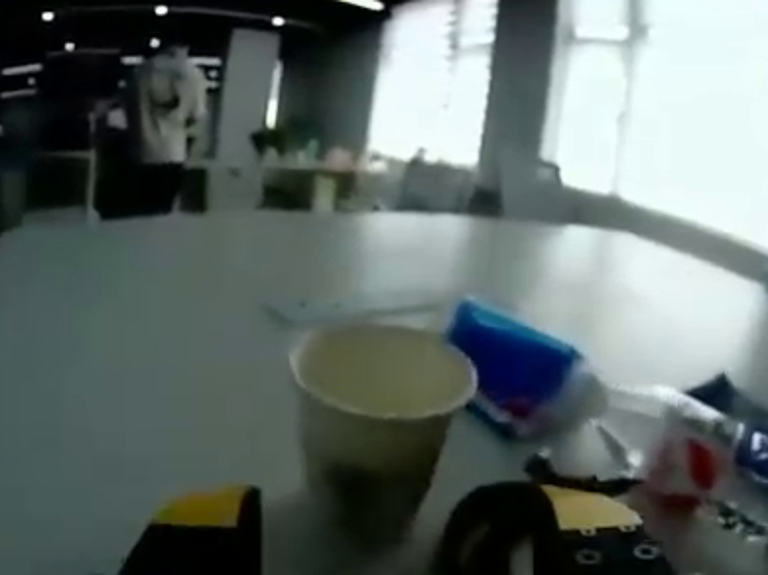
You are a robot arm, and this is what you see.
1. I'm wondering whether the paper cup is less wide than 5 inches.
yes
2. Along the viewing direction, how far away is the paper cup, in inches?
7.2 inches
